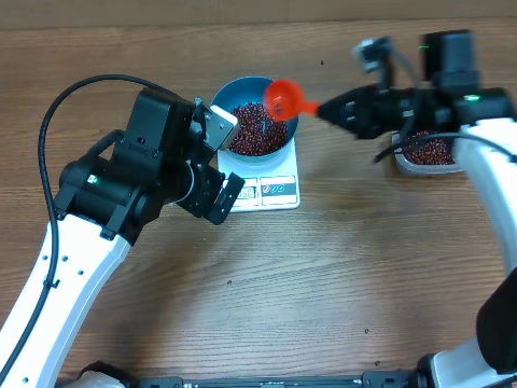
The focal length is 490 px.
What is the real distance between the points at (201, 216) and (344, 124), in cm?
26.6
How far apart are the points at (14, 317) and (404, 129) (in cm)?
52.5
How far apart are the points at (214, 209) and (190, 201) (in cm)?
3.4
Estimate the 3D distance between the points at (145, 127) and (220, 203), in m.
0.170
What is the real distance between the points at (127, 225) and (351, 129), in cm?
40.0
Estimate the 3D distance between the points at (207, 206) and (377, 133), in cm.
26.2
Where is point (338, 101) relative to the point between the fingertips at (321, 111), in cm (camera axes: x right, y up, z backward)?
2.0, 0.9, 3.1
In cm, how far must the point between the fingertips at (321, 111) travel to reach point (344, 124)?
4.7
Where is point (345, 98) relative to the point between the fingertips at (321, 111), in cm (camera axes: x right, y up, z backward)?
2.7, 1.1, 4.4
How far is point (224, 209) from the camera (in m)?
0.613
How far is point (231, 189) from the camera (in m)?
0.614
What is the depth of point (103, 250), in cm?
41.6
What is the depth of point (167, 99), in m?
0.470
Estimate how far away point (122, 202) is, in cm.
42.7
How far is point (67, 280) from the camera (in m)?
0.407
